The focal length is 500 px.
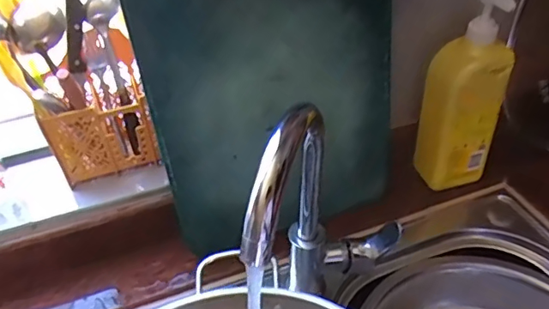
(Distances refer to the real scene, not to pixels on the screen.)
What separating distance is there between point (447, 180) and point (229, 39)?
1.271ft

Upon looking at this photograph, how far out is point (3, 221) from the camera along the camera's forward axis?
0.668 meters

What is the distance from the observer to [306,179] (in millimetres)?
513

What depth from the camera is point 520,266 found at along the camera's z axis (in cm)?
66.7

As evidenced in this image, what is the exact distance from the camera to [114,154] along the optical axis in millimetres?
657

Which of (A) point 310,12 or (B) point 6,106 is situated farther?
(B) point 6,106

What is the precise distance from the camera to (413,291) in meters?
0.685

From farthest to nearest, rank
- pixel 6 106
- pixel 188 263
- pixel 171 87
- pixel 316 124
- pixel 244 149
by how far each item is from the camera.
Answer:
pixel 6 106, pixel 188 263, pixel 244 149, pixel 171 87, pixel 316 124

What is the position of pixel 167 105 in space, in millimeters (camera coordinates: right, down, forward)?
(-118, -55, 553)

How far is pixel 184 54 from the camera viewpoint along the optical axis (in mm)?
544

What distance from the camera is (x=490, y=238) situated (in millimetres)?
699

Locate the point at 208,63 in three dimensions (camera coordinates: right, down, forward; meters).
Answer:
(-0.074, -0.101, 0.560)

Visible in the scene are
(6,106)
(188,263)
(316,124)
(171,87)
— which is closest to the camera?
(316,124)

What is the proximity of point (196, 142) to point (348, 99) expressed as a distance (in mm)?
201

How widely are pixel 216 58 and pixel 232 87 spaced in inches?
1.54

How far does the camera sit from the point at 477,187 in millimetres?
748

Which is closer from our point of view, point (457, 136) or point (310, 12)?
point (310, 12)

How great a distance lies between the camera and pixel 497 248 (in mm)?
693

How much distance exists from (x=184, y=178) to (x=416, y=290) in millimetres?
352

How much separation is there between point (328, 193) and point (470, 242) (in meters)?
0.219

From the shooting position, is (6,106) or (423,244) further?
(6,106)

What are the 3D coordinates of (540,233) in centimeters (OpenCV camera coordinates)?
(36.8, 11.0, 68.9)

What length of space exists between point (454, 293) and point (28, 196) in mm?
599
